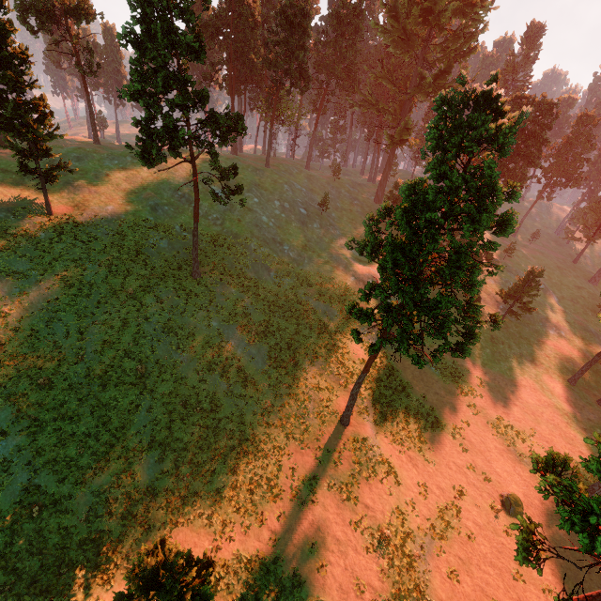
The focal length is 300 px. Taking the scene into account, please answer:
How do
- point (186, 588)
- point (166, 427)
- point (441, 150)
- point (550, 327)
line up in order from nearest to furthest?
1. point (186, 588)
2. point (441, 150)
3. point (166, 427)
4. point (550, 327)

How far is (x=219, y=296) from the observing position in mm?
31547

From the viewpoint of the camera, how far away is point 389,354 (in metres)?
34.1

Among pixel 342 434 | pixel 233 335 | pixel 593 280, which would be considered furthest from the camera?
pixel 593 280

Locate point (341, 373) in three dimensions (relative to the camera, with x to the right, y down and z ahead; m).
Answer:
(4.05, 7.22, 29.83)

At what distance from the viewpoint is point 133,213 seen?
34.7 metres

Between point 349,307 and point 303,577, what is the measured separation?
16.5m

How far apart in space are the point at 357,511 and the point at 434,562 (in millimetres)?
5603

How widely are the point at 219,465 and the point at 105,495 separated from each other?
6.91 m

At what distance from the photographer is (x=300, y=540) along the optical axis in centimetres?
1944

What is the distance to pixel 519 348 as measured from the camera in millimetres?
38812

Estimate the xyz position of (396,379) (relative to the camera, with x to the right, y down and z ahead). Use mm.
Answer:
(9920, 8178, 30969)

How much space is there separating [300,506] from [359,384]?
9348mm

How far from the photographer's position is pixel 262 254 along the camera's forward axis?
3828 centimetres

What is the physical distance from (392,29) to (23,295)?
60.3m

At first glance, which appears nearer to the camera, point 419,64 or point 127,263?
point 127,263

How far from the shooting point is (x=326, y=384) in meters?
28.8

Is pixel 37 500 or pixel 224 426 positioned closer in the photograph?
pixel 37 500

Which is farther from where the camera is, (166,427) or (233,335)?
(233,335)

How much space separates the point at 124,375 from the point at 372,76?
61.2 m

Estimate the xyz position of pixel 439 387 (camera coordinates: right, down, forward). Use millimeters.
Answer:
(14656, 9191, 31797)

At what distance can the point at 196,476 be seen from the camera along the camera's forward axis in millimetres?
20797

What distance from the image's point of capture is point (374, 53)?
213ft
